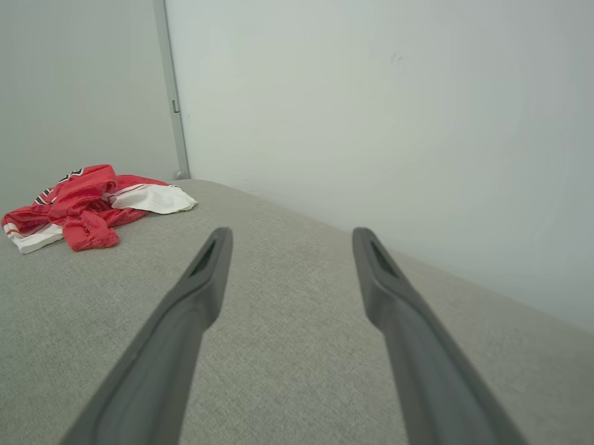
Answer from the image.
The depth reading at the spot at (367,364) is 26.3 centimeters.
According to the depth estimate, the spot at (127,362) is 6.1 centimeters from the camera.
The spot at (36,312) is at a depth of 29.6 centimeters.
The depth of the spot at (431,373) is 6.2 centimeters.
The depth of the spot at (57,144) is 72.1 centimeters.
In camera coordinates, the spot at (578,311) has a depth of 46.4 centimeters.
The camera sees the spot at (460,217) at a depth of 52.5 centimeters.
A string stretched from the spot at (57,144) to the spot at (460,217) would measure 92.5 centimeters.
